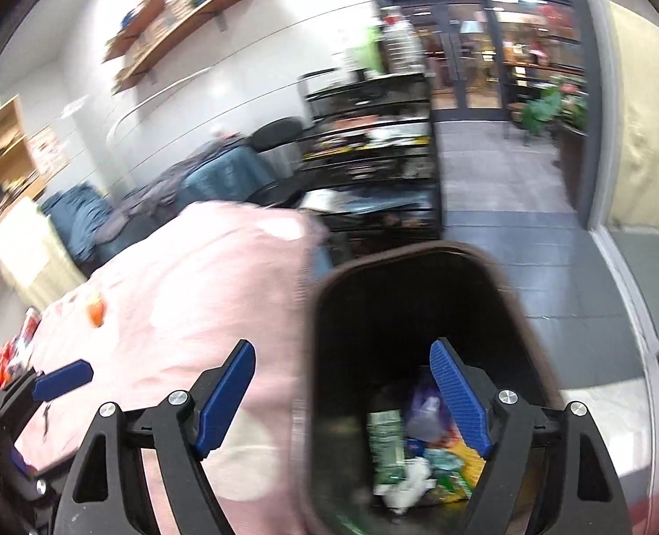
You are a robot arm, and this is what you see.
- dark trash bin (x, y): (409,261)
- range the spot at (235,161) to the pink polka-dot cloth seen at (196,297): 1058 mm
